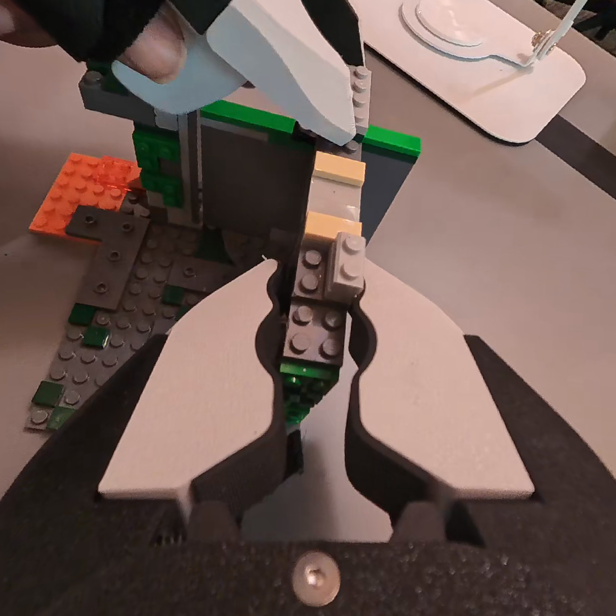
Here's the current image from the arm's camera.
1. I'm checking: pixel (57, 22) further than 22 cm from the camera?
No
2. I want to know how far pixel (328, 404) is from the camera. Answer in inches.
7.0 in
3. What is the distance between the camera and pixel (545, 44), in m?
0.303 m
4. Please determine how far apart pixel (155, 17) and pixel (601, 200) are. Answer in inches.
11.8 in
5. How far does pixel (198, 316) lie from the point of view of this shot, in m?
0.101 m
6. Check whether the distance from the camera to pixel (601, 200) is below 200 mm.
No
